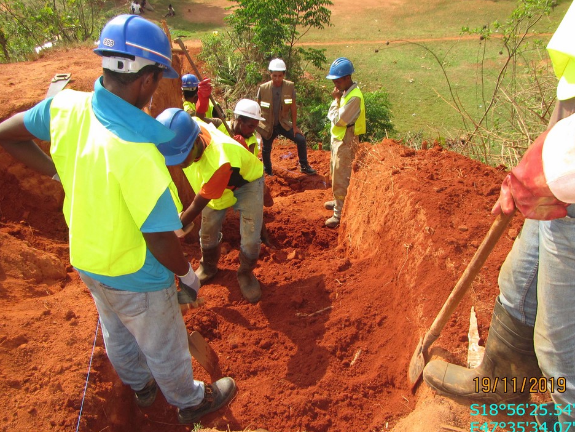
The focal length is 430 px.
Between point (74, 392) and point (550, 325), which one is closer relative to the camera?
point (550, 325)

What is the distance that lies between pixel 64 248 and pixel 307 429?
307 centimetres

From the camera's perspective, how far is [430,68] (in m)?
12.7

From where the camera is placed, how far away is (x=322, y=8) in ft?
34.3

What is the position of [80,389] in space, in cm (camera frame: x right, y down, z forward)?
(-129, 108, 266)

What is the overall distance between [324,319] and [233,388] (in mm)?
929

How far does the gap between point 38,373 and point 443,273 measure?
2.73 m

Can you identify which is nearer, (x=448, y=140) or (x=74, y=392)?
(x=74, y=392)

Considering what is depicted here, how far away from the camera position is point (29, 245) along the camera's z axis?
4030 mm

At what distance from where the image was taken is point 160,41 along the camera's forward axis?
210 cm

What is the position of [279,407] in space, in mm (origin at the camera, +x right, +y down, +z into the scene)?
(-53, 1238, 2755)

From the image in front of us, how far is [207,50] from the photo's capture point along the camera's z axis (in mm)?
11810

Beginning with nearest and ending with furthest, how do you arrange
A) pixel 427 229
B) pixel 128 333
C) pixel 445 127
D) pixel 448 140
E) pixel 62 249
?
pixel 128 333 < pixel 427 229 < pixel 62 249 < pixel 448 140 < pixel 445 127

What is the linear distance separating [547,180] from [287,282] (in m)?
2.80

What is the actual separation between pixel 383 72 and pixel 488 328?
36.2 feet

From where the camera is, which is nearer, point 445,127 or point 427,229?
point 427,229

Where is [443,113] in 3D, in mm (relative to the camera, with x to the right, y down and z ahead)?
(3716, -2431, 10051)

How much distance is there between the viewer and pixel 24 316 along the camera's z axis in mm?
2983

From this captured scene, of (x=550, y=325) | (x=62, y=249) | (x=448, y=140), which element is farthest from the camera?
(x=448, y=140)

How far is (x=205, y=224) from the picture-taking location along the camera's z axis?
12.9 feet

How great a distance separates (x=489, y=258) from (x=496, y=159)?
3368 millimetres

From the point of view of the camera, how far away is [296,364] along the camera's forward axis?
3114 millimetres

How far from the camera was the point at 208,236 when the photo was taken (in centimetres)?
401
